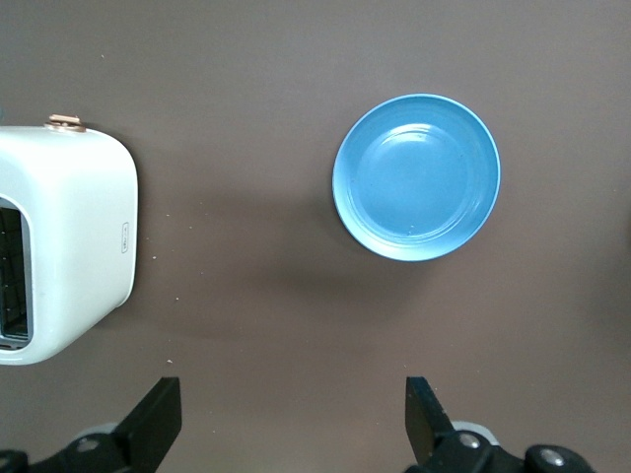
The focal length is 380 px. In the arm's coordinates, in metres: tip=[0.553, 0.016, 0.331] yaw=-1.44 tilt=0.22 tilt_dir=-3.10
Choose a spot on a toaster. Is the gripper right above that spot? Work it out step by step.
Toaster: at (62, 241)
Spot straight below the gripper: (315, 209)
Error right in the picture ~ -0.227 m
Error up in the picture ~ 0.008 m (as if seen from straight overhead; perspective puts the point's pixel below the landing spot)
Picture right, in the arm's axes = (cos(yaw), sin(yaw)) = (cos(-1.44), sin(-1.44)) = (0.130, -0.991)
Picture up, in the arm's axes = (-sin(yaw), cos(yaw)) = (0.991, 0.130)
Move = error right * picture right + error up * picture up = -0.227 * (0.130, -0.991) + 0.008 * (0.991, 0.130) = (-0.022, 0.226) m
New position = tip + move = (0.553, 0.016) + (-0.022, 0.226) = (0.531, 0.242) m
Length of the move = sqrt((-0.022)**2 + 0.226**2) = 0.227 m
Lined up (within 0.02 m)? 0.227 >= 0.02, so no
